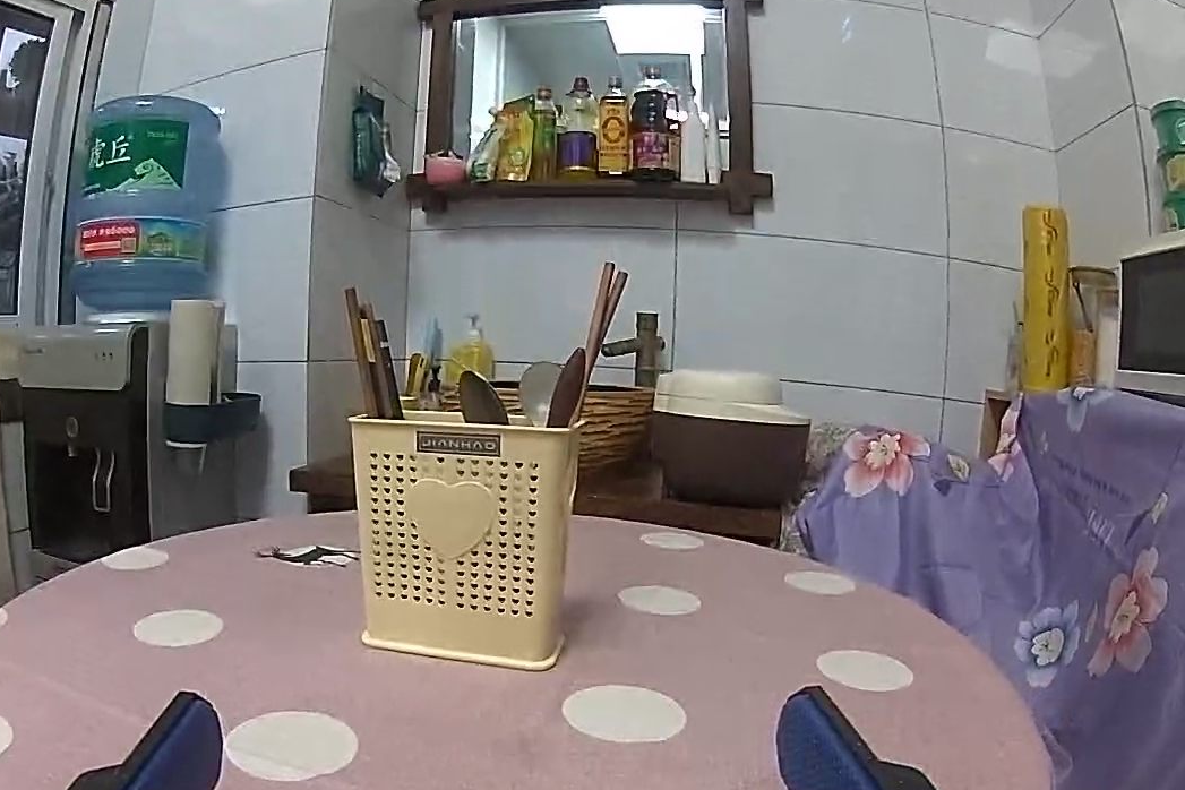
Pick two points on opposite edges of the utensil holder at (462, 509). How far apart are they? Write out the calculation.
Real size ≈ 13.3 cm
Edge pixels: (359, 529), (564, 548)
Apparent size = √((564 − 359)² + (548 − 529)²) = 206 px
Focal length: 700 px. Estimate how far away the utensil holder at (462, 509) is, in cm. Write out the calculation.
Distance = focal length × real size ÷ apparent size = 700 × 13.3 ÷ 206 = 45.2 cm
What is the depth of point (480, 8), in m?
1.312
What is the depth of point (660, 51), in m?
1.266
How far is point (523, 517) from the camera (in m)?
0.417
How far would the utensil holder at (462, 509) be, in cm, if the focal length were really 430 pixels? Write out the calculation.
Distance = focal length × real size ÷ apparent size = 430 × 13.3 ÷ 206 = 27.8 cm
